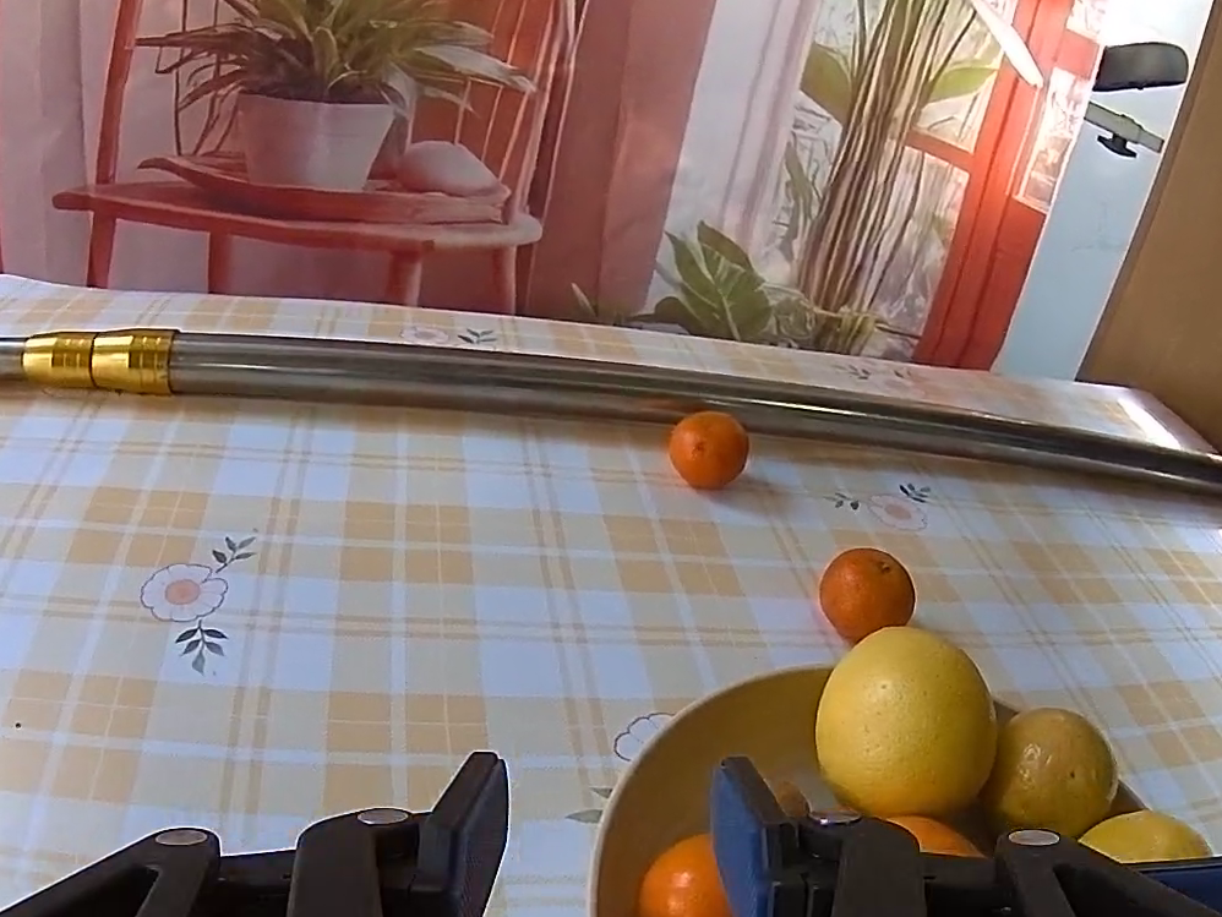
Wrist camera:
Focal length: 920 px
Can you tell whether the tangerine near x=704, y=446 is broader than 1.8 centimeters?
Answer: Yep
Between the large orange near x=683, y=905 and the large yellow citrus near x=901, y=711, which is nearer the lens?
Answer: The large orange
